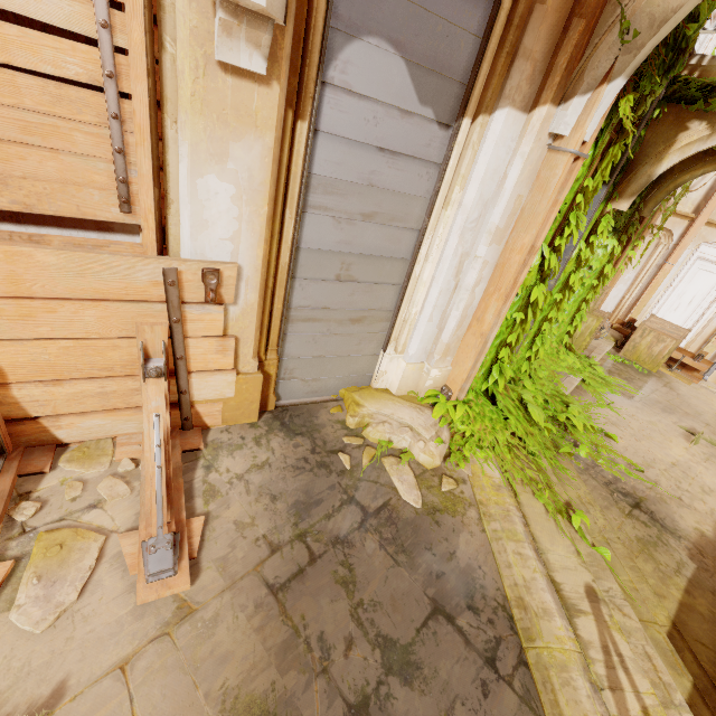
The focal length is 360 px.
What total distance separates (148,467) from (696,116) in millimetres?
6501

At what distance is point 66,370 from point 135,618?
5.43 feet

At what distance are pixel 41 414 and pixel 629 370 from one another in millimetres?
10552

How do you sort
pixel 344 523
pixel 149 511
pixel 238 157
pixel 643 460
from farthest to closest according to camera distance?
pixel 643 460
pixel 344 523
pixel 149 511
pixel 238 157

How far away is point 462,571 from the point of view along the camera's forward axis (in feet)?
9.02

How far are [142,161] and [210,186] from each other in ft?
1.23

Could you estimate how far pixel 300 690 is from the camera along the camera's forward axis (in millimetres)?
1951

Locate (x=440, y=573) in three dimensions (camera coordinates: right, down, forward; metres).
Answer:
(0.62, 1.62, 2.69)

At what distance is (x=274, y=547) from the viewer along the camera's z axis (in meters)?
2.56

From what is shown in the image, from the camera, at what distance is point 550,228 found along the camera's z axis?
356 centimetres

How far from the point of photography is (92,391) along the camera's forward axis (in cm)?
265

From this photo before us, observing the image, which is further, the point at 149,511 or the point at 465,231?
the point at 465,231

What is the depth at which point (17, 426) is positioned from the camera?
257cm

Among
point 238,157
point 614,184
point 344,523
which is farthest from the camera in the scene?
point 614,184

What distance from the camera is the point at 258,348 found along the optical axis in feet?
10.6

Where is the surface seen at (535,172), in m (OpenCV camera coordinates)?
(1.54, -1.61, 3.11)

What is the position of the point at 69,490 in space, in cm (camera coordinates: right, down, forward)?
(-204, 94, 254)

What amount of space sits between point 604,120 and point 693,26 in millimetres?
729

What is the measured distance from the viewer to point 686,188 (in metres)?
7.86

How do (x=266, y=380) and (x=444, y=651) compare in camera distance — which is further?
(x=266, y=380)

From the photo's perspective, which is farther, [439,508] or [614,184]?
[614,184]

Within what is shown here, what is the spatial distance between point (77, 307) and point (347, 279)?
6.61 ft

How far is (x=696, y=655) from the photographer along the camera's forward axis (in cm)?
319
